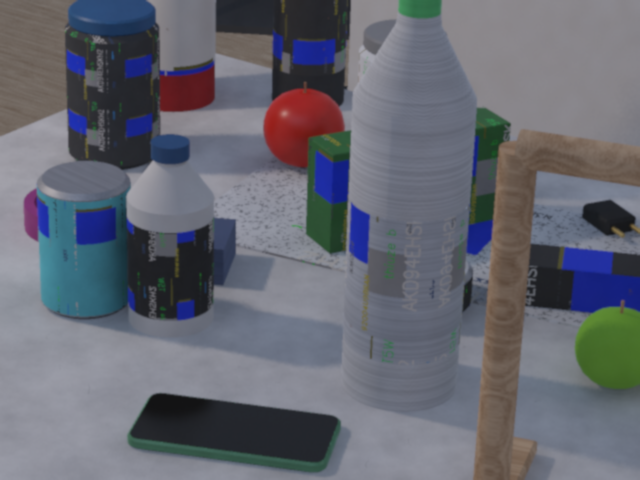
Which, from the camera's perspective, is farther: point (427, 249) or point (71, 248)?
point (71, 248)

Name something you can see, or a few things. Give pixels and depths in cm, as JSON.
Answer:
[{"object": "phone", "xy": [235, 432], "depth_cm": 132.0}, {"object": "bottle", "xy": [170, 244], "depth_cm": 142.6}]

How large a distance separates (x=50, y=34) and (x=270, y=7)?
1867mm

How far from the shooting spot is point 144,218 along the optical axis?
1422 mm

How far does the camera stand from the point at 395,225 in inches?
51.39

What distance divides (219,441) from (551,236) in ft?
1.516

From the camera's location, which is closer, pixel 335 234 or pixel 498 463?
pixel 498 463

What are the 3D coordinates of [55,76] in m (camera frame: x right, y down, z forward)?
(-0.625, -0.386, 4.372)

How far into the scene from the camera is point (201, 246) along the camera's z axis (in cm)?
144.0

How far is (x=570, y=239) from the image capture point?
5.393 ft

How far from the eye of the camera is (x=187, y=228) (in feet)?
4.673

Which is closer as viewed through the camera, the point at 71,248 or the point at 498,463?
the point at 498,463

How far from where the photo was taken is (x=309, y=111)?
5.679 ft

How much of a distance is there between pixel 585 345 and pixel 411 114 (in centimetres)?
24.5

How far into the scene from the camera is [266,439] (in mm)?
1313

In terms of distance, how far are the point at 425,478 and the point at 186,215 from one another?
28.7 cm

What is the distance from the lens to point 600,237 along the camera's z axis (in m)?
1.649

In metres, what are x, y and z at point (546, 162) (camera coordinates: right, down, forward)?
(0.138, -0.047, 1.128)
